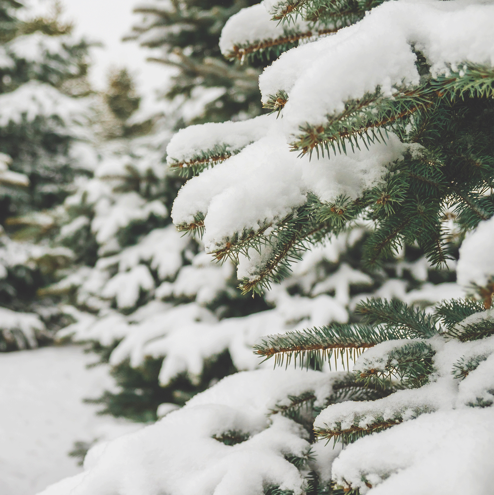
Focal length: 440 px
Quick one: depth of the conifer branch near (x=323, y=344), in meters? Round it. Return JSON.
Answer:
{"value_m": 0.60}
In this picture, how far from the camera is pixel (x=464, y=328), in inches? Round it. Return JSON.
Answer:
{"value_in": 22}
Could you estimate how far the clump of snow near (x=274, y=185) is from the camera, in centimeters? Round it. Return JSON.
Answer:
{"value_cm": 55}
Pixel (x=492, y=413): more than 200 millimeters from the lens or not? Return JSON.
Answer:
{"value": true}
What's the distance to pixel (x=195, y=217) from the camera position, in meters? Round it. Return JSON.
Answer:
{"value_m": 0.56}
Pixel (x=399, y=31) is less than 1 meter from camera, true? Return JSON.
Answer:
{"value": true}
